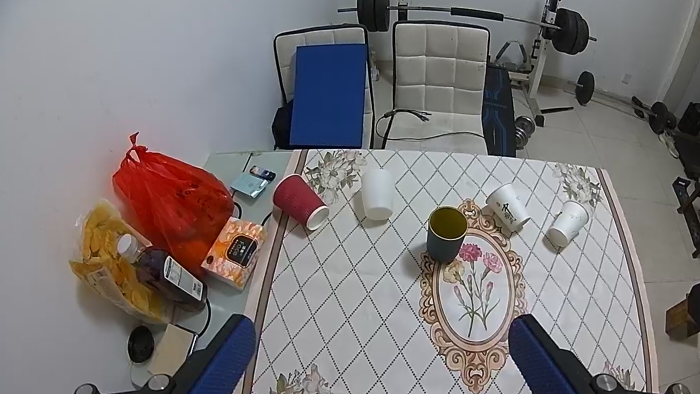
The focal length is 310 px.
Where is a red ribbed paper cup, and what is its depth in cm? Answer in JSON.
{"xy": [294, 197], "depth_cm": 56.9}
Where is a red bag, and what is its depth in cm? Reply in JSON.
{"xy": [182, 206], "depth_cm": 51.0}
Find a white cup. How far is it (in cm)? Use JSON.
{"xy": [504, 202], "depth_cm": 56.9}
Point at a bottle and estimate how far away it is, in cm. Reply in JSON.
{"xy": [160, 273], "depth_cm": 40.5}
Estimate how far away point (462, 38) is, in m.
1.067
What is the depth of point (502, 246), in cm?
55.1
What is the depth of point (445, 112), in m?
1.375
